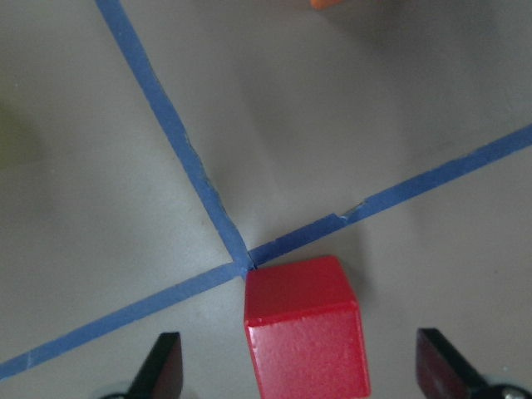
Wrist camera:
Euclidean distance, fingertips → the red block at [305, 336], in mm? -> Approximately 4 millimetres
